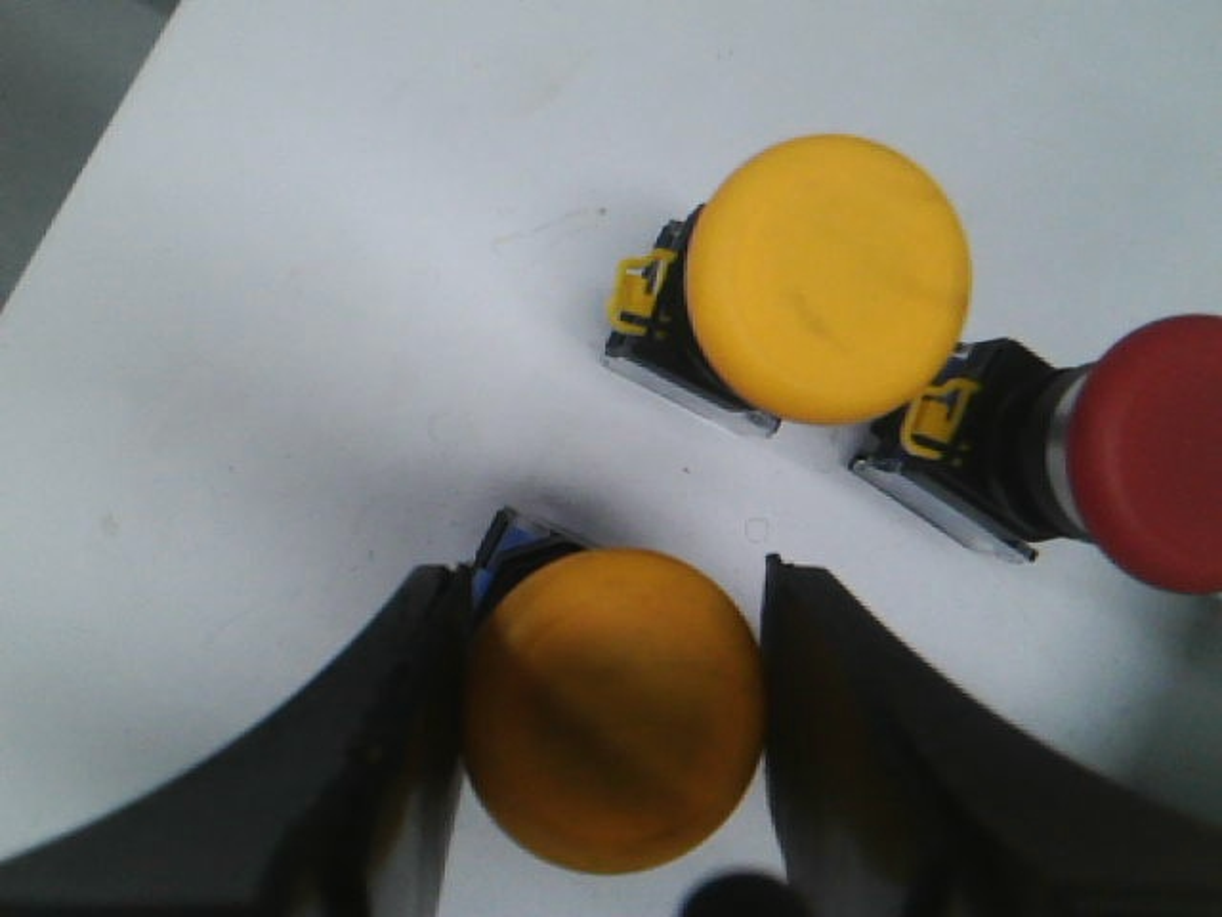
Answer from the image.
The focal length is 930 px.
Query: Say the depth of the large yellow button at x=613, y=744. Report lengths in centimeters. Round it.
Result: 11 cm
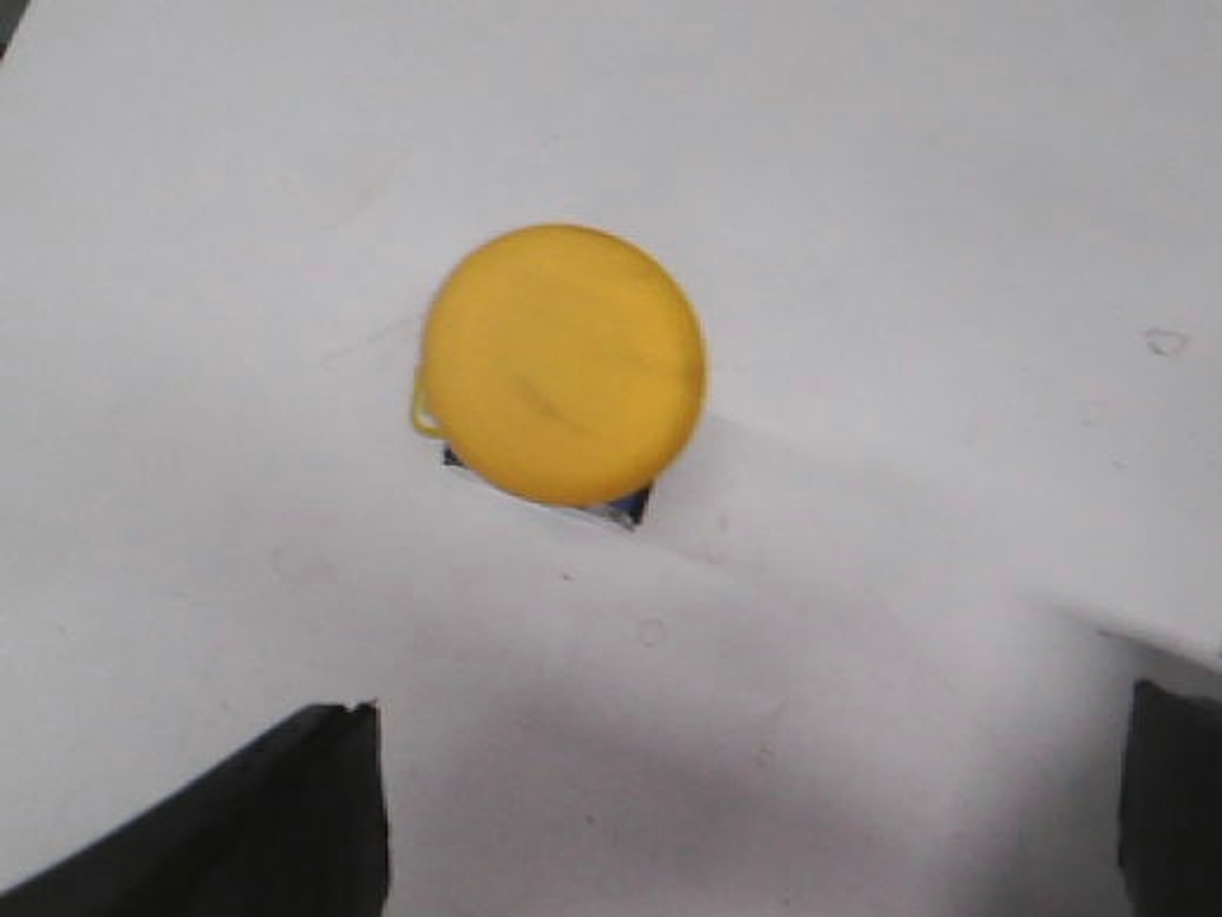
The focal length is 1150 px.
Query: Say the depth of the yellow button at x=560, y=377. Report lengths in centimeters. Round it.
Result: 15 cm
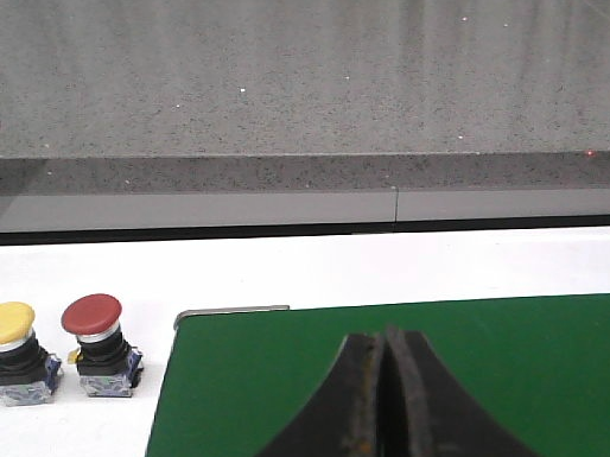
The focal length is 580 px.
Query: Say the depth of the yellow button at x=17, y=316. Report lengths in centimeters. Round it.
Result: 40 cm
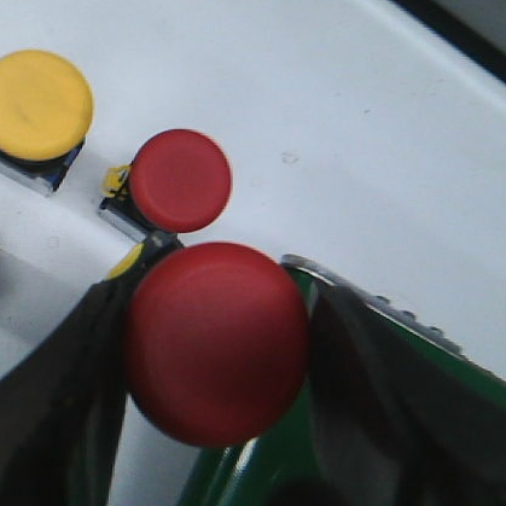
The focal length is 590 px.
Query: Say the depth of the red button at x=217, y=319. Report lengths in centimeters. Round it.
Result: 11 cm
